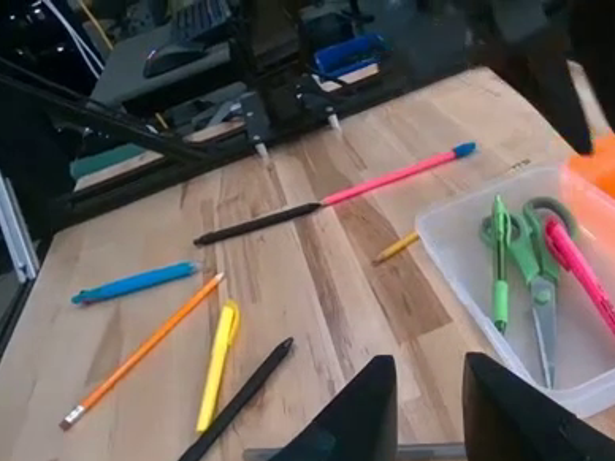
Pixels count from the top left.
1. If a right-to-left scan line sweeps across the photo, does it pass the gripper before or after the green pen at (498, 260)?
after
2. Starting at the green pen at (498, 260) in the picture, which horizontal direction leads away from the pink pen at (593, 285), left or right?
left
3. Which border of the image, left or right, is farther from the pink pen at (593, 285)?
left
